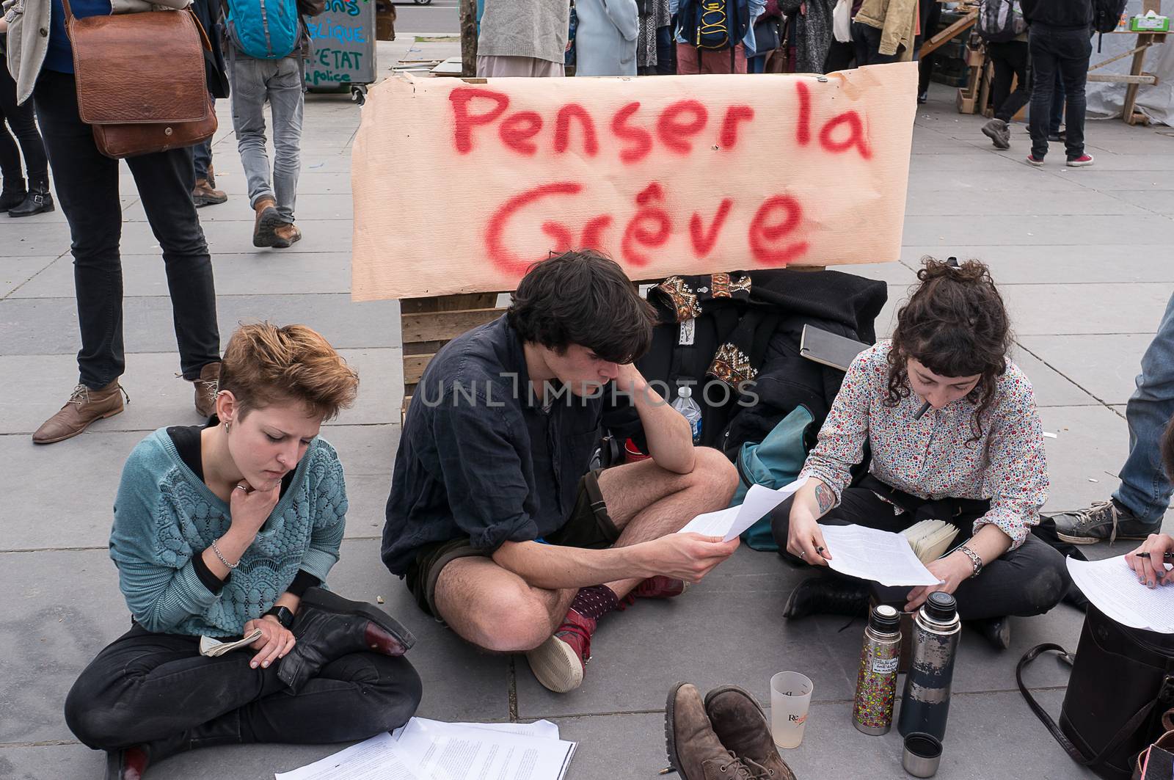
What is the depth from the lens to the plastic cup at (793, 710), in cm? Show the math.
Opposite edges: (791, 671), (790, 749)
True size across the view ~ 18.6 cm
Size in the image = sqrt((791 - 790)**2 + (749 - 671)**2) = 78 px
Focal length ~ 1050 px
Depth = focal length * true size / size in the image = 1050 * 18.6 / 78 = 250.4 cm
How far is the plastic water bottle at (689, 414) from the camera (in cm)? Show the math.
Opposite edges: (677, 389), (700, 437)
True size across the view ~ 19.0 cm
Size in the image = sqrt((700 - 677)**2 + (437 - 389)**2) = 53 px
Depth = focal length * true size / size in the image = 1050 * 19.0 / 53 = 376.4 cm
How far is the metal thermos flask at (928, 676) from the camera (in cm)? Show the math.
Opposite edges: (943, 592), (920, 733)
True size across the view ~ 33.1 cm
Size in the image = sqrt((943 - 920)**2 + (733 - 592)**2) = 143 px
Depth = focal length * true size / size in the image = 1050 * 33.1 / 143 = 243.0 cm
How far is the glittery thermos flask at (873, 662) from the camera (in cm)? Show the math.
Opposite edges: (887, 605), (869, 735)
True size across the view ~ 31.4 cm
Size in the image = sqrt((887 - 869)**2 + (735 - 605)**2) = 131 px
Depth = focal length * true size / size in the image = 1050 * 31.4 / 131 = 251.7 cm
